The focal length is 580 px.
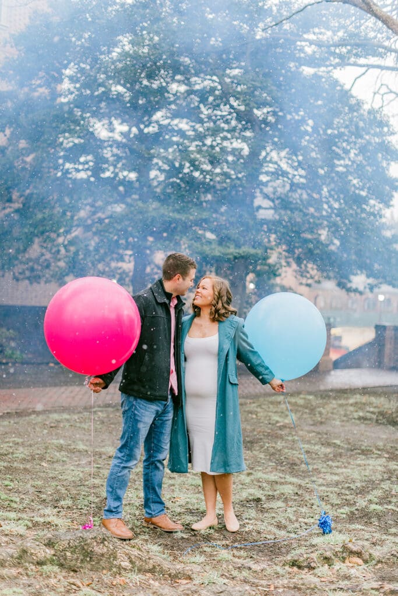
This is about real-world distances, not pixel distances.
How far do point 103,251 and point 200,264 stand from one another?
205cm

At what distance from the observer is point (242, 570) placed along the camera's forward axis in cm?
308

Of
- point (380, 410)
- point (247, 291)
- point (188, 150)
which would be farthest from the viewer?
point (247, 291)

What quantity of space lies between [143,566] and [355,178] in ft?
35.8

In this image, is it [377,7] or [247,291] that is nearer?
[377,7]

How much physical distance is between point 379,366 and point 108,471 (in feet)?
43.9

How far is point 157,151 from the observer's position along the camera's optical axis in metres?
11.4

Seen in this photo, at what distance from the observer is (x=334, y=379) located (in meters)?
13.3

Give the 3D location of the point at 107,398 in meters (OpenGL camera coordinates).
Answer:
(-1.47, -1.63, -9.26)

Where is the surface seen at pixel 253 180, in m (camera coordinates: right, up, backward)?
(1.11, 2.43, -11.84)

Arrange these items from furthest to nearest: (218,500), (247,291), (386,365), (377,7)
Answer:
(386,365)
(247,291)
(377,7)
(218,500)

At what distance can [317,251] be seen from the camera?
1238 centimetres

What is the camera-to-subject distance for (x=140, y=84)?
452 inches

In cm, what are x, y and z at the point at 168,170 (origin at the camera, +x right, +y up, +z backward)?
(-61, 255, -1152)

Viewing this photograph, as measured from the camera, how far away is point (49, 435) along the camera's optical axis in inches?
253

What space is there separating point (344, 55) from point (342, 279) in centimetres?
477

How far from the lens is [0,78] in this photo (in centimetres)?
1193

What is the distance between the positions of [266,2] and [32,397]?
335 inches

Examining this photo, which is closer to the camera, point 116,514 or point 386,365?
point 116,514

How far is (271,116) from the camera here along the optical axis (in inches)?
465

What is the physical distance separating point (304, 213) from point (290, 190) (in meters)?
0.58

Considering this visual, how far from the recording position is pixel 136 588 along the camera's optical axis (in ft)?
8.64

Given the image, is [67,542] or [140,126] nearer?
[67,542]
